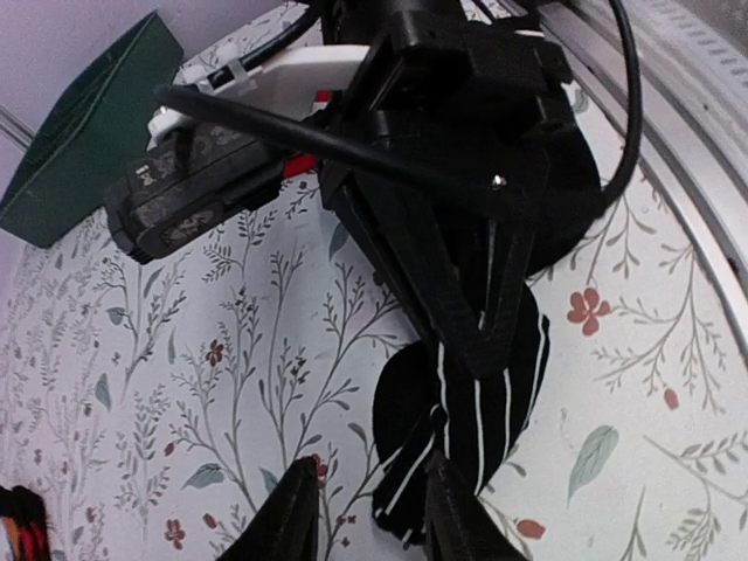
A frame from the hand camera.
[request] What's the distance from the claw tips to the floral cloth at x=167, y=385? A rough figure will do.
[reply] Something like 17 centimetres.
